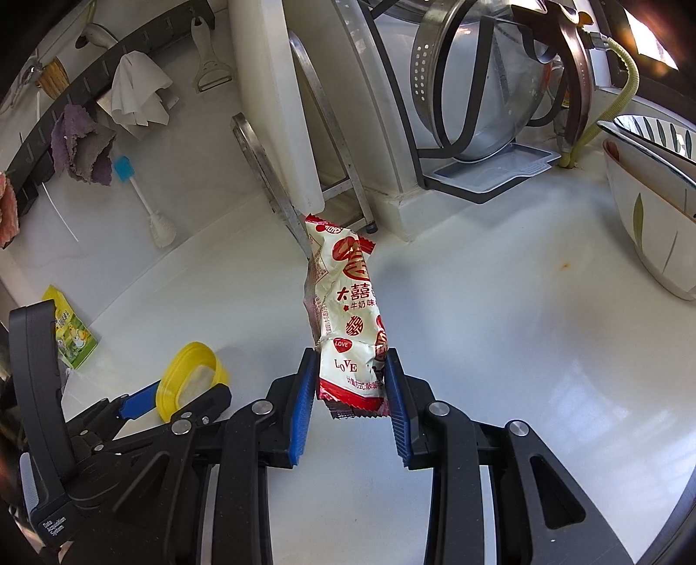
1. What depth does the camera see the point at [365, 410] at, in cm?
10.2 centimeters
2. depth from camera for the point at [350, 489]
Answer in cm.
11.6 centimeters
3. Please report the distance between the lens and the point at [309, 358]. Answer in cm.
10.6 centimeters
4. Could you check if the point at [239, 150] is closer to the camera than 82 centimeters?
yes
